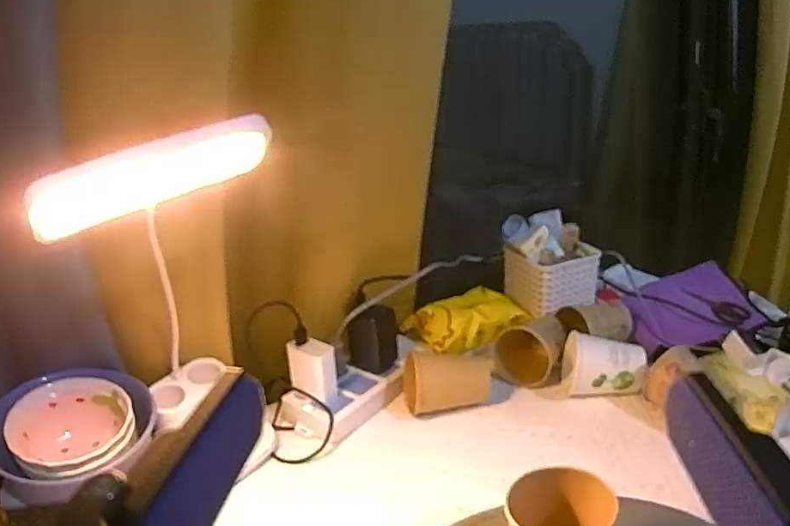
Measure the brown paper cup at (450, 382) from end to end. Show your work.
Physical span ≈ 8.7 cm
Edges: (404, 382), (489, 382)
Span in pixels = 489 − 404 = 85 px
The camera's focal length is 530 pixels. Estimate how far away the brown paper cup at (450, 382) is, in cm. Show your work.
Distance = focal length × physical span / span in pixels = 530 × 8.7 / 85 = 54.2 cm
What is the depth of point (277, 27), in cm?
42.6
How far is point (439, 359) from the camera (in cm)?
51.7
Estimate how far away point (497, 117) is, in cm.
110.3
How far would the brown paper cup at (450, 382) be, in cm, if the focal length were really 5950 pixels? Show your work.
Distance = focal length × physical span / span in pixels = 5950 × 8.7 / 85 = 609.0 cm
